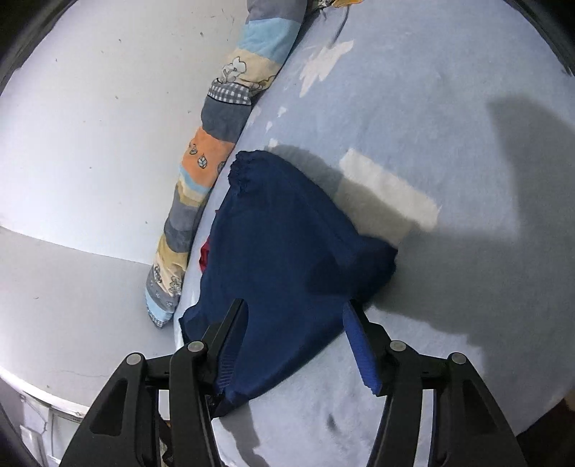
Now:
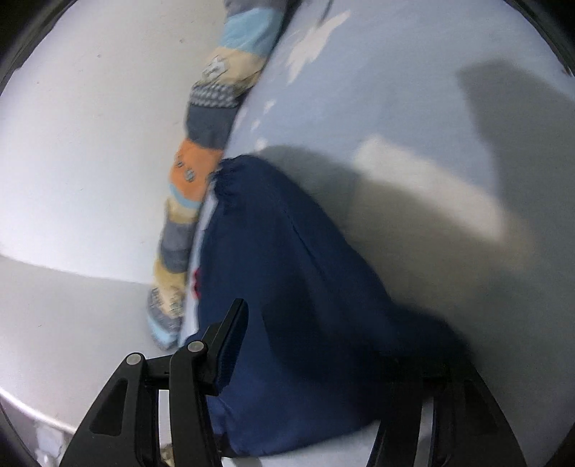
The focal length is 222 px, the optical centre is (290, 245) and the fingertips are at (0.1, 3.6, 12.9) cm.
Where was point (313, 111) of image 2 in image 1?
[318, 122]
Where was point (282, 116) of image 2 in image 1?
[292, 122]
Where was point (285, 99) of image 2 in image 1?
[296, 108]
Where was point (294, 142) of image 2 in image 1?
[299, 145]
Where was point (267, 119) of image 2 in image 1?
[279, 123]
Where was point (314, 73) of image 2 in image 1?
[324, 89]
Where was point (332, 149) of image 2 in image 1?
[328, 155]
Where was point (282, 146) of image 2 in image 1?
[290, 147]
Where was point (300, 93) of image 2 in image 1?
[310, 105]
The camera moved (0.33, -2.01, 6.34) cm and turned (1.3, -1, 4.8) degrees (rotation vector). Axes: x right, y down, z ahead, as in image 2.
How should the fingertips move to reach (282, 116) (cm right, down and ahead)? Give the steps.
In image 1: (292, 122)
Lens distortion: large, but it mostly cancels out here
Corrected for the turn = (292, 122) rotated by (-1.3, 1, -4.8) degrees = (286, 129)
Disparity in y = 129 − 116 = 13 px
Pixels from centre = 129 − 245 = -116 px
Depth = (focal length × move down − pixels from centre × move ahead) / disparity = (222 × (-2.01) − (-116) × 6.34) / 13 = (-446.22 − (-735.44)) / 13 = 289.22 / 13 = 22.2 cm
Right of the camera ≈ -0.9 cm
Down from the camera ≈ -14.6 cm
Offset = (right, down, depth) − fingertips = (-0.9, -14.6, 22.2) − (0.1, 3.6, 12.9) = (-1.0, -18.2, 9.3) cm
Between the fingers? no
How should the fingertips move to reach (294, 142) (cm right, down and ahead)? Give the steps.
In image 1: (299, 145)
Lens distortion: small
Corrected for the turn = (299, 145) rotated by (-1.3, 1, -4.8) degrees = (295, 150)
Disparity in y = 150 − 142 = 8 px, too small to triangulate
Depth by eye ≈ 18.7 cm
Right of the camera ≈ 0.3 cm
Down from the camera ≈ -9.4 cm
Offset = (right, down, depth) − fingertips = (0.3, -9.4, 18.7) − (0.1, 3.6, 12.9) = (0.2, -13.0, 5.8) cm
Between the fingers? no
